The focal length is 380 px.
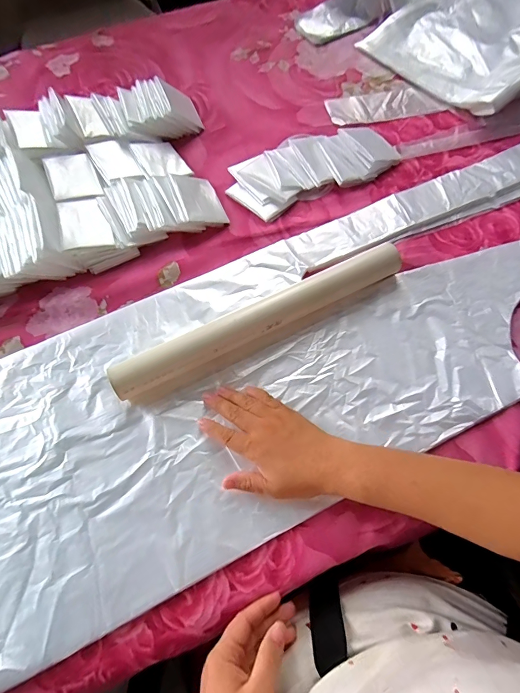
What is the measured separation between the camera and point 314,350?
0.438 metres

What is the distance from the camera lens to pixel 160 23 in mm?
670

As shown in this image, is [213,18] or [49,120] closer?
[49,120]

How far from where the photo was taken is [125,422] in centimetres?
40.7

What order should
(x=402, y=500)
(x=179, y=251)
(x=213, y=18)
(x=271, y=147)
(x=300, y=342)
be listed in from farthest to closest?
(x=213, y=18) > (x=271, y=147) > (x=179, y=251) > (x=300, y=342) > (x=402, y=500)

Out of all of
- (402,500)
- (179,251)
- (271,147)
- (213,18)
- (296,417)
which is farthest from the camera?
(213,18)

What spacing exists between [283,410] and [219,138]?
0.436 metres

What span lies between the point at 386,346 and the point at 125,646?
1.286ft

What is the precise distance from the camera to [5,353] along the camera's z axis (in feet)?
1.447

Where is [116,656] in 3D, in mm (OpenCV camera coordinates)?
(-127, 276, 335)

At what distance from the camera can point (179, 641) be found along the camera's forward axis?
0.345 metres

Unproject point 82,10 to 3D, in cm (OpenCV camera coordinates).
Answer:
(-50.0, -94.4, 106.2)

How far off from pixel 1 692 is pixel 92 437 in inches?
8.51

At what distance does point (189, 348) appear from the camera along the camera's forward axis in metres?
0.402

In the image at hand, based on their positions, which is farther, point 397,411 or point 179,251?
point 179,251

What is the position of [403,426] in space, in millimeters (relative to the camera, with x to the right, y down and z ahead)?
(152, 85, 401)

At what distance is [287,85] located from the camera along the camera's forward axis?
61.6 centimetres

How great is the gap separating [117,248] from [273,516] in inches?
14.43

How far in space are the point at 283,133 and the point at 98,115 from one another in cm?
27.1

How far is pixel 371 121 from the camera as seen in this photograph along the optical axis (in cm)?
58.4

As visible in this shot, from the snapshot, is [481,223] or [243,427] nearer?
[243,427]

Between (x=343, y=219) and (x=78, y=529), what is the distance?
0.475m

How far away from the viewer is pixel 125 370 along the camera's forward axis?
0.389 meters
